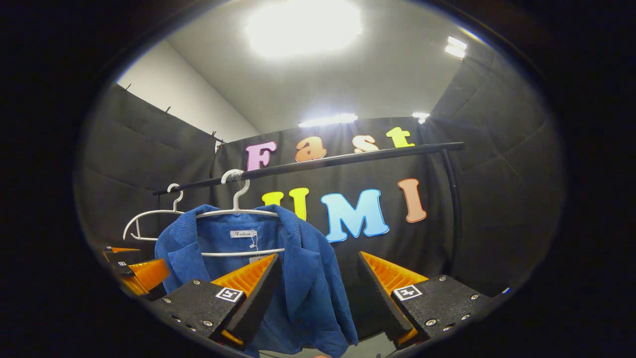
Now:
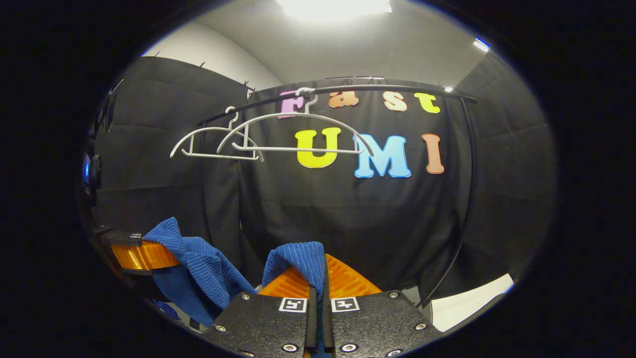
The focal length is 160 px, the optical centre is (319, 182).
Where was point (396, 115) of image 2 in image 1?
[368, 164]
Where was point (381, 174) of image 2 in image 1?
[356, 235]
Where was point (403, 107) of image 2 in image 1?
[375, 152]
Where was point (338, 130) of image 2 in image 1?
[305, 190]
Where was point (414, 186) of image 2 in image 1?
[394, 240]
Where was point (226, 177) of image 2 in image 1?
hidden
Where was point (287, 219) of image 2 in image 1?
hidden
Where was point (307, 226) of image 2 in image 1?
hidden
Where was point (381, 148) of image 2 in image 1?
[354, 207]
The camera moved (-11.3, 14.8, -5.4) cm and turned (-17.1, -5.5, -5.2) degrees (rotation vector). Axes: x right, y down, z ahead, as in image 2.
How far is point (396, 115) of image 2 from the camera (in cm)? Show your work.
Match in image 1: (368, 164)
Lens distortion: too large to triangulate
Depth: about 94.9 cm
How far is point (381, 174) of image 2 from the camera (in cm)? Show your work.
Match in image 1: (356, 235)
Lens distortion: too large to triangulate
Depth: about 91.5 cm
